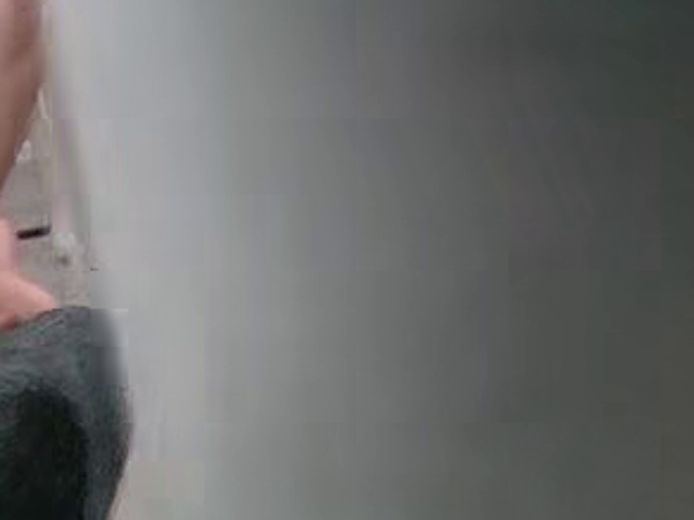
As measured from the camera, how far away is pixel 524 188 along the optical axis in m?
0.045

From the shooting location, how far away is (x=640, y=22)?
42 millimetres

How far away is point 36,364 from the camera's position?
0.256ft

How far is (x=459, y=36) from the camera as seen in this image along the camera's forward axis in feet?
0.140

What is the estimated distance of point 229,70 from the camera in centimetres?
4.3

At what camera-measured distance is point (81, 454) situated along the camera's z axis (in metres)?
0.080

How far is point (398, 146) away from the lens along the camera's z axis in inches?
1.77

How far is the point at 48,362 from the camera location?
0.258 feet

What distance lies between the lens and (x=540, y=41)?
42mm
